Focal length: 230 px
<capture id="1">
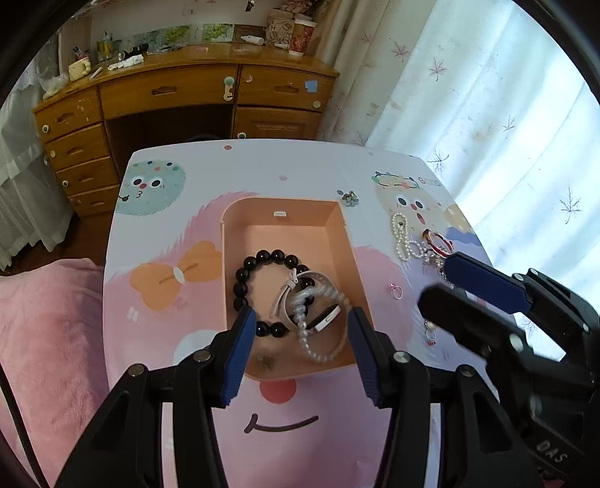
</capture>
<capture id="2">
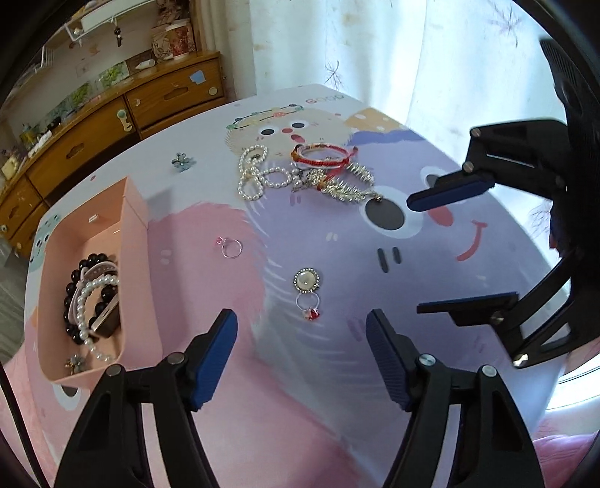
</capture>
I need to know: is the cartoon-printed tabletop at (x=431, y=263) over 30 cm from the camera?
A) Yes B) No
B) No
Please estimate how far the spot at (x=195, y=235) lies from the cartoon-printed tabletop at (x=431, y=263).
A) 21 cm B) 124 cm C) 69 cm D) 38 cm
A) 21 cm
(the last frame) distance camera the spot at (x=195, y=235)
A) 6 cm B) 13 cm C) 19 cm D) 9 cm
C) 19 cm
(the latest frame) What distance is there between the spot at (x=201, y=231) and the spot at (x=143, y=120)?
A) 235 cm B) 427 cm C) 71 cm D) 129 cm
C) 71 cm
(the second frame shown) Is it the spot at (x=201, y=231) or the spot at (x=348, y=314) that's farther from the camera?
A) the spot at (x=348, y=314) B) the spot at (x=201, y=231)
B) the spot at (x=201, y=231)
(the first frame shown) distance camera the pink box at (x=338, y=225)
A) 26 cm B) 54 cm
A) 26 cm
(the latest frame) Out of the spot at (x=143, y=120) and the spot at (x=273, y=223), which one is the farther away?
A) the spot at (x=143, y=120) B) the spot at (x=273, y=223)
A) the spot at (x=143, y=120)
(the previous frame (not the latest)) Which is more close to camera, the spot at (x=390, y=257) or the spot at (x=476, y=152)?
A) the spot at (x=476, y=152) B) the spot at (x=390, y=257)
B) the spot at (x=390, y=257)
